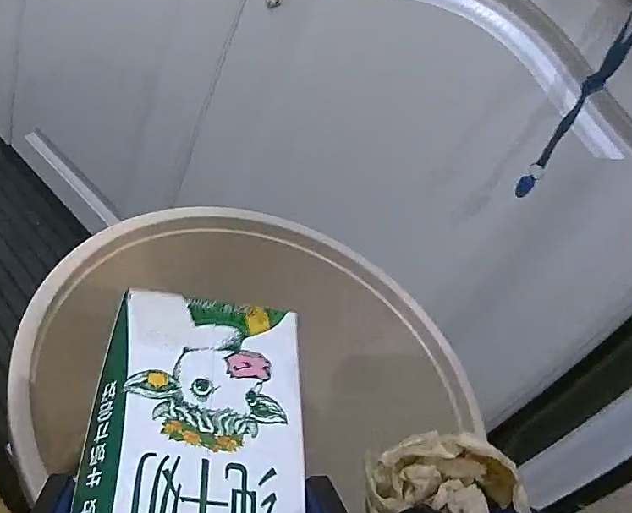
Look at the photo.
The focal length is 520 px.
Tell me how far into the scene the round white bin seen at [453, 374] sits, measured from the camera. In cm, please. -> It's roughly 31.9 cm from the lens.
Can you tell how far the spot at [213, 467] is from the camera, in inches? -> Roughly 3.8 in from the viewpoint.
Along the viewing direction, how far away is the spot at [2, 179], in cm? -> The camera is 84.0 cm from the spot at [2, 179].
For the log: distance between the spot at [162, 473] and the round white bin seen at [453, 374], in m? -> roughly 0.257 m
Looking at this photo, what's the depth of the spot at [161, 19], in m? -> Close to 0.539 m.
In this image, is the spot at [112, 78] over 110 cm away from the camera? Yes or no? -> no
